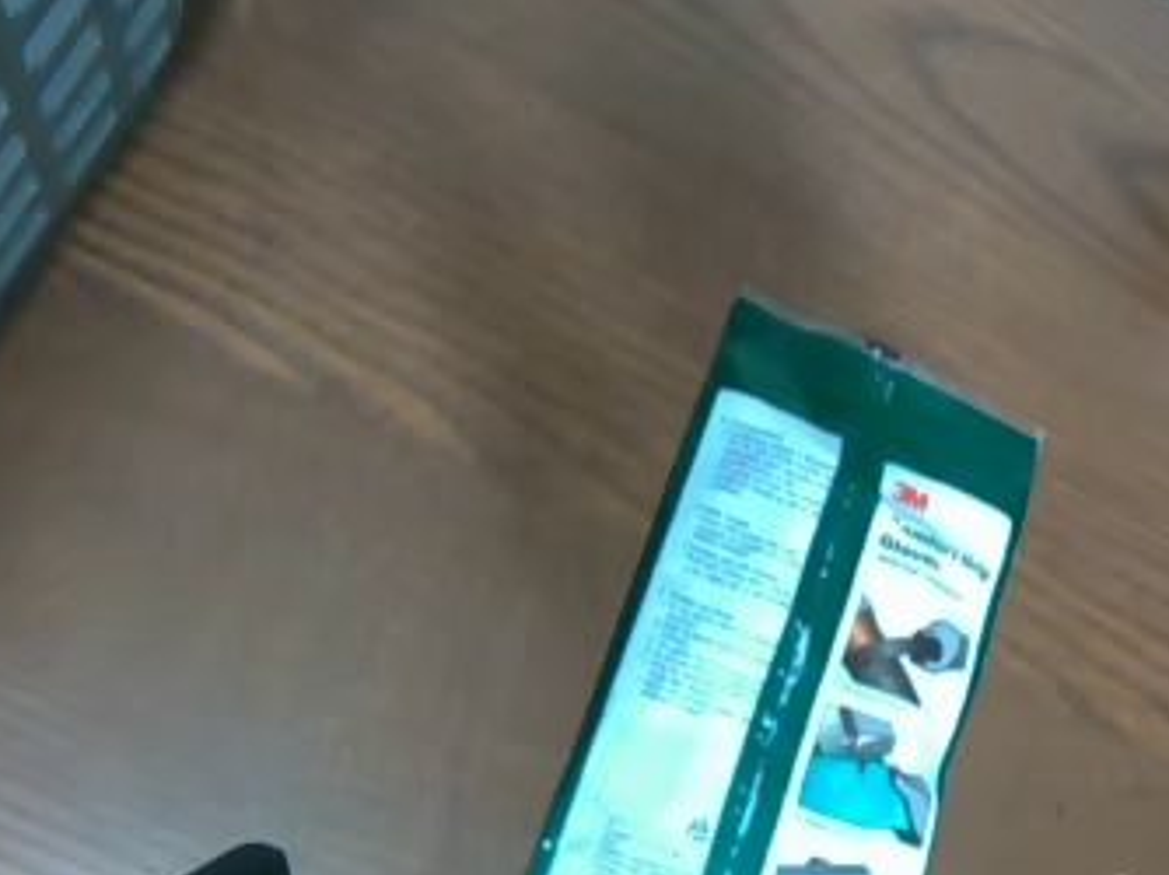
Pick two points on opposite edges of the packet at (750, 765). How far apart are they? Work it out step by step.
True size ~ 13.1 cm
Edges: (591, 711), (936, 828)
Apparent size = sqrt((936 - 591)**2 + (828 - 711)**2) = 364 px
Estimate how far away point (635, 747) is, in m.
0.381
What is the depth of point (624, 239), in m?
0.432
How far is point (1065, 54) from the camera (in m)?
0.521
